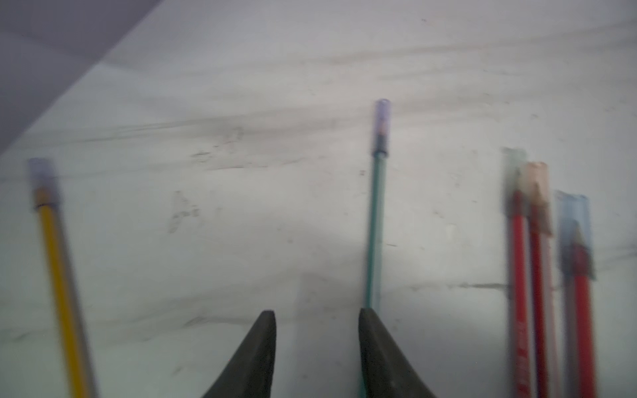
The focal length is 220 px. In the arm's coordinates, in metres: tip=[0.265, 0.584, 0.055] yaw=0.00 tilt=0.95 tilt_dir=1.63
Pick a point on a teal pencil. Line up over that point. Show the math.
Teal pencil: pixel (375, 223)
Spot straight below the gripper: (320, 321)
Gap right in the image ≈ 0.036 m
Gap up in the image ≈ 0.052 m
Image right, in the arm's axes = (cos(yaw), sin(yaw)) = (cos(0.00), sin(0.00)) = (1.000, 0.000)
Image up, in the arm's axes = (-sin(yaw), cos(yaw)) = (0.000, 1.000)
Move = gap right * image right + gap up * image up = 0.036 * (1.000, 0.000) + 0.052 * (0.000, 1.000) = (0.036, 0.052) m
Goal = tip + move = (0.265, 0.584) + (0.036, 0.052) = (0.301, 0.636) m
Distance to move = sqrt(0.036^2 + 0.052^2) = 0.063 m
Lined up before moving (within 0.02 m)? 0.063 >= 0.02, so no
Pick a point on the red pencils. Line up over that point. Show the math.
Red pencils: pixel (520, 292)
Spot straight below the gripper: (320, 321)
Gap right in the image ≈ 0.108 m
Gap up in the image ≈ 0.013 m
Image right, in the arm's axes = (cos(yaw), sin(yaw)) = (cos(0.00), sin(0.00)) = (1.000, 0.000)
Image up, in the arm's axes = (-sin(yaw), cos(yaw)) = (0.000, 1.000)
Move = gap right * image right + gap up * image up = 0.108 * (1.000, 0.000) + 0.013 * (0.000, 1.000) = (0.108, 0.013) m
Goal = tip + move = (0.265, 0.584) + (0.108, 0.013) = (0.373, 0.597) m
Distance to move = sqrt(0.108^2 + 0.013^2) = 0.109 m
Lined up before moving (within 0.02 m)? 0.109 >= 0.02, so no
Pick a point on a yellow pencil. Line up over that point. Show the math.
Yellow pencil: pixel (56, 275)
Spot straight below the gripper: (320, 321)
Gap right in the image ≈ -0.166 m
Gap up in the image ≈ 0.023 m
Image right, in the arm's axes = (cos(yaw), sin(yaw)) = (cos(0.00), sin(0.00)) = (1.000, 0.000)
Image up, in the arm's axes = (-sin(yaw), cos(yaw)) = (0.000, 1.000)
Move = gap right * image right + gap up * image up = -0.166 * (1.000, 0.000) + 0.023 * (0.000, 1.000) = (-0.166, 0.023) m
Goal = tip + move = (0.265, 0.584) + (-0.166, 0.023) = (0.099, 0.607) m
Distance to move = sqrt((-0.166)^2 + 0.023^2) = 0.168 m
Lined up before moving (within 0.02 m)? 0.168 >= 0.02, so no
